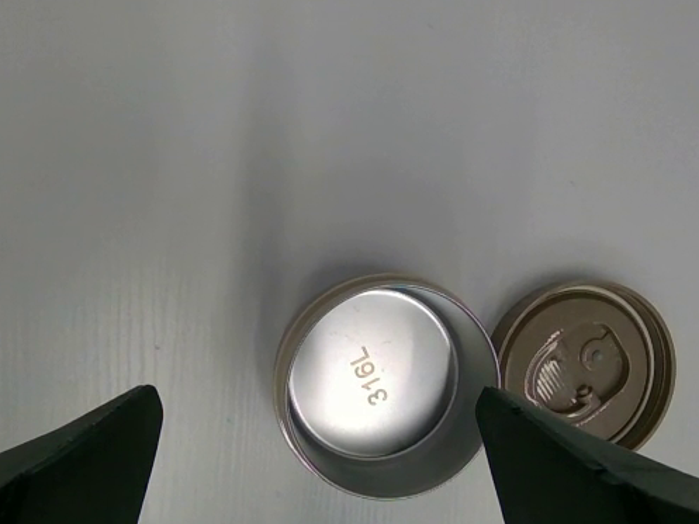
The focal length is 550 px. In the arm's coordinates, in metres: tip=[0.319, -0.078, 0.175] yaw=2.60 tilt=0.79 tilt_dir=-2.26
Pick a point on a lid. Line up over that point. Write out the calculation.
Lid: pixel (585, 349)
Going straight down, the gripper lands at: (289, 350)
Gap right in the picture ~ 0.180 m
Gap up in the picture ~ -0.005 m
Picture right, in the arm's axes = (cos(yaw), sin(yaw)) = (cos(2.60), sin(2.60)) = (-0.857, 0.516)
Picture up, in the arm's axes = (-sin(yaw), cos(yaw)) = (-0.516, -0.857)
Move = gap right * picture right + gap up * picture up = 0.180 * (-0.857, 0.516) + (-0.005) * (-0.516, -0.857) = (-0.152, 0.097) m
Target = tip + move = (0.319, -0.078) + (-0.152, 0.097) = (0.167, 0.019) m
Length of the move = sqrt((-0.152)**2 + 0.097**2) = 0.180 m
Lined up already (within 0.02 m)? 0.180 >= 0.02, so no
